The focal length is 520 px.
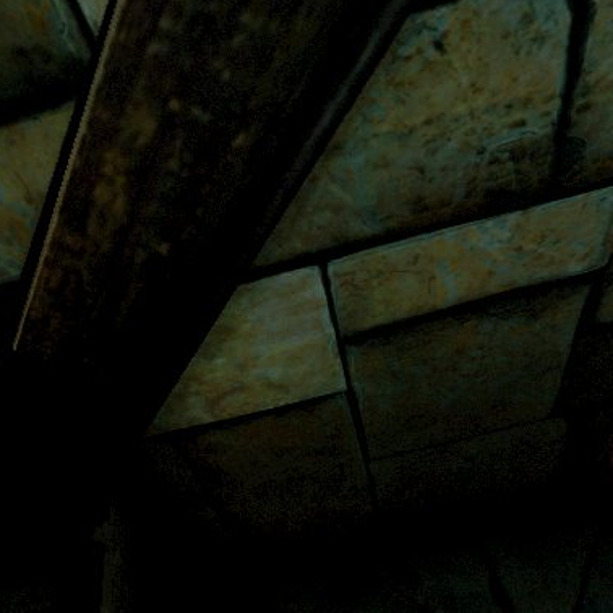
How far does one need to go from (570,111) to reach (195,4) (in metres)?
0.59

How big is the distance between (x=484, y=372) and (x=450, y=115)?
725 mm

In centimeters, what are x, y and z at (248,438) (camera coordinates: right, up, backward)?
(-16, -33, -135)

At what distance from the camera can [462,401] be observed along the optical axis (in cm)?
142

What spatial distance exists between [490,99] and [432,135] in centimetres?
9

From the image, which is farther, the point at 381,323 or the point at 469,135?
the point at 381,323

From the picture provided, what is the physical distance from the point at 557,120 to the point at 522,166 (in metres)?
0.08

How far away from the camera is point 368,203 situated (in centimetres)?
88

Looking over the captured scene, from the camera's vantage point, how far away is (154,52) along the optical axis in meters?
0.59

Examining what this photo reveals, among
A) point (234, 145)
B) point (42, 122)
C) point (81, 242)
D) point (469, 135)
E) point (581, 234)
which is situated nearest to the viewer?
point (42, 122)

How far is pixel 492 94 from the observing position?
782 mm

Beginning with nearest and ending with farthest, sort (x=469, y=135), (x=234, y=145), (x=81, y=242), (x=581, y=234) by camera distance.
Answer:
(x=234, y=145) < (x=81, y=242) < (x=469, y=135) < (x=581, y=234)

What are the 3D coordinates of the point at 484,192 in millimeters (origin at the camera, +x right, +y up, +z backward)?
(291, 197, -918)

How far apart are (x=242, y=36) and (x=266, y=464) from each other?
3.79 feet

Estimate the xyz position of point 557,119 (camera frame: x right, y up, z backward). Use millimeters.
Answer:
(376, 291, -841)

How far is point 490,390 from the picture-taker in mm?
1405

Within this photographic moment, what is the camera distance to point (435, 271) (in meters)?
1.04

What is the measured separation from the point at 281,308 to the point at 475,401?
2.18 ft

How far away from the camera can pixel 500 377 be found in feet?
4.49

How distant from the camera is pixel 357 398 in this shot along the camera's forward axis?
131 centimetres

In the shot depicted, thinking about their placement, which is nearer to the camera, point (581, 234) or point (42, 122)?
point (42, 122)

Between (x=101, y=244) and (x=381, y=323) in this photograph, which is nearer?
(x=101, y=244)

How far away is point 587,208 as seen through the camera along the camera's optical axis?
39.4 inches
